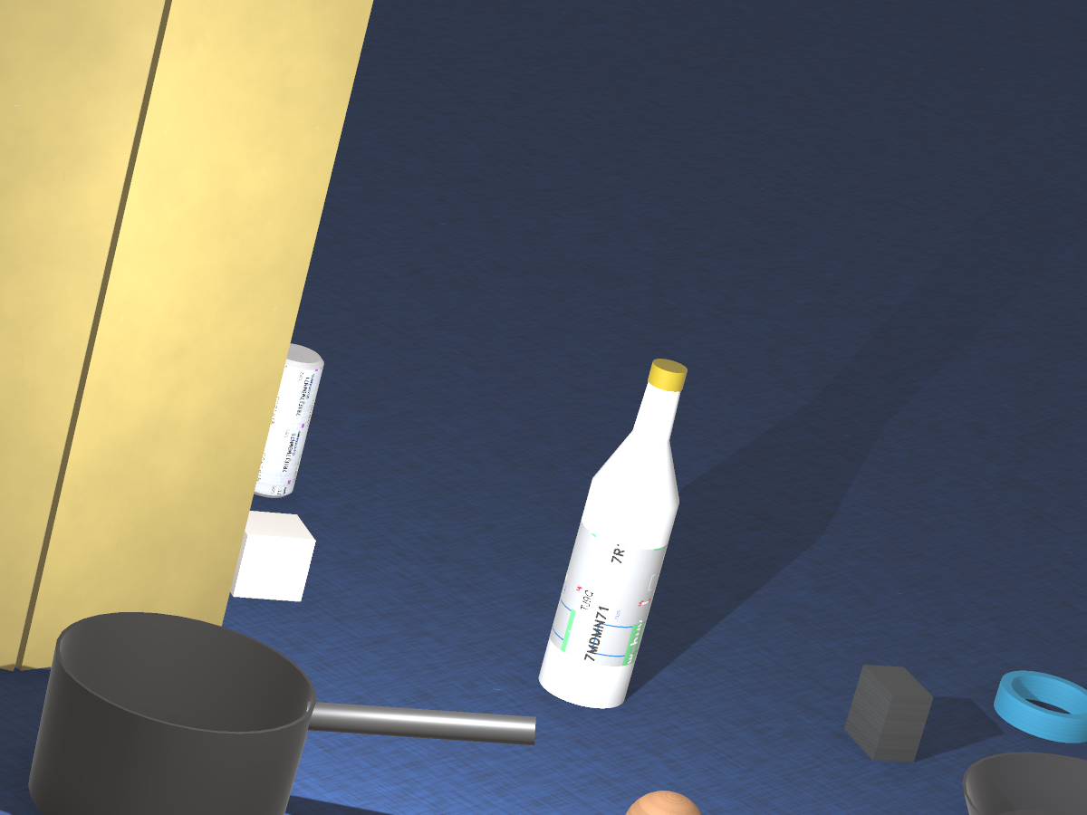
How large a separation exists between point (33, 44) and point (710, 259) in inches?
69.50

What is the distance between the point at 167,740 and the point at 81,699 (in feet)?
0.245

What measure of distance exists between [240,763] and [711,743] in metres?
0.599

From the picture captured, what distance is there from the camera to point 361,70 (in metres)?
5.300

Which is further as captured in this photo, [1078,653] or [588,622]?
[1078,653]

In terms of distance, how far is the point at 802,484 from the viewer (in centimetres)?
430.5

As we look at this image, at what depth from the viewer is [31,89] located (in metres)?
3.277

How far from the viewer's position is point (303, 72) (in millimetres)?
3385

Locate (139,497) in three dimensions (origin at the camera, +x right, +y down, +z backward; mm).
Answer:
(-324, 72, -3459)

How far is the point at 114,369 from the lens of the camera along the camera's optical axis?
3382mm

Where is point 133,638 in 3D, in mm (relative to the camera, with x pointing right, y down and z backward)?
(-316, 178, -3330)

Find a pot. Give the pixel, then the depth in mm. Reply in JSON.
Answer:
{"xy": [199, 692], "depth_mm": 3355}

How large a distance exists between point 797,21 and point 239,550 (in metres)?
2.667

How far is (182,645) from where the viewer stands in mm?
3343

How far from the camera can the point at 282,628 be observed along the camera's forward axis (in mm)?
3656

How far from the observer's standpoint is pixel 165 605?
3531 millimetres

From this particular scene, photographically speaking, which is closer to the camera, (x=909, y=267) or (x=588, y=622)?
(x=588, y=622)

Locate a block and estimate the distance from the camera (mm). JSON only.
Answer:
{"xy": [888, 714], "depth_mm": 3691}

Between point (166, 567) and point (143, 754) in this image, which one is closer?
point (143, 754)
